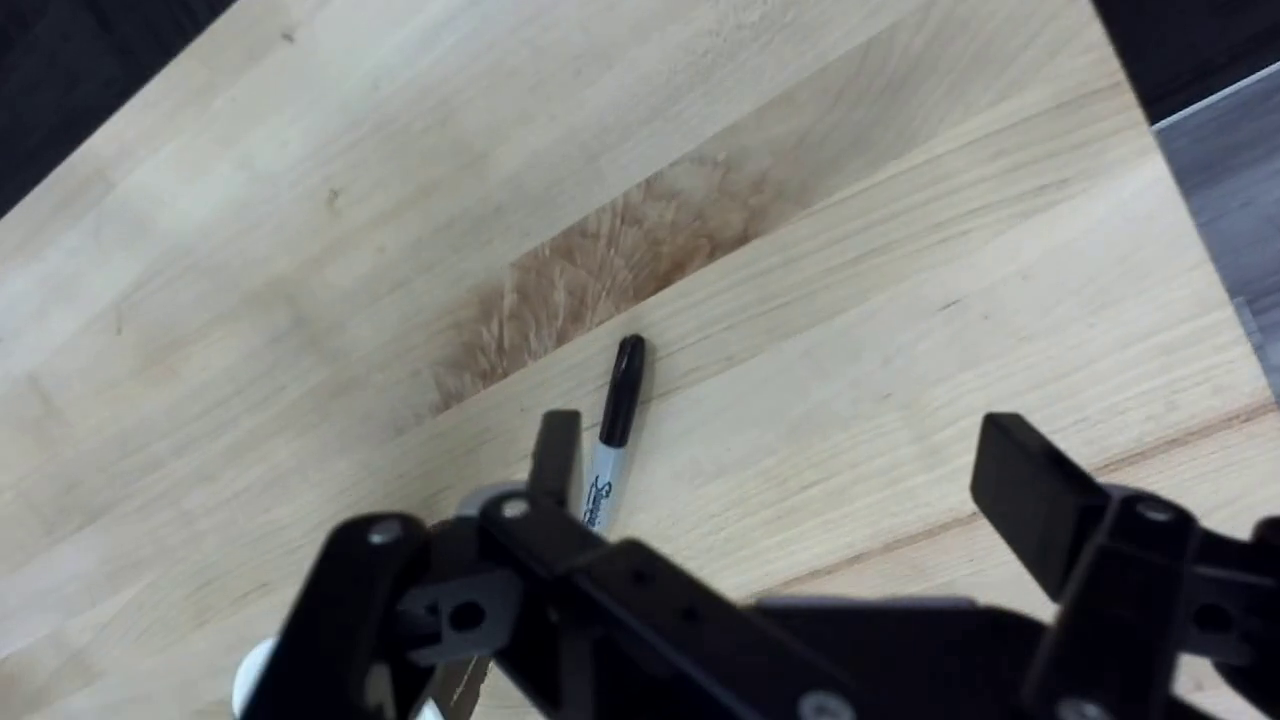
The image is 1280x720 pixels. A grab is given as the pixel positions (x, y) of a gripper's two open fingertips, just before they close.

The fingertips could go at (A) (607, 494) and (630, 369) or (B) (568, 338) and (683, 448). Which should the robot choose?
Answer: B

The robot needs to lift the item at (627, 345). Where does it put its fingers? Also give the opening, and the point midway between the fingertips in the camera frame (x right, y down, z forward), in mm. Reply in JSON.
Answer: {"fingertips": [[580, 416], [655, 438]], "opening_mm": 35, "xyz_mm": [-12, 29, 323]}

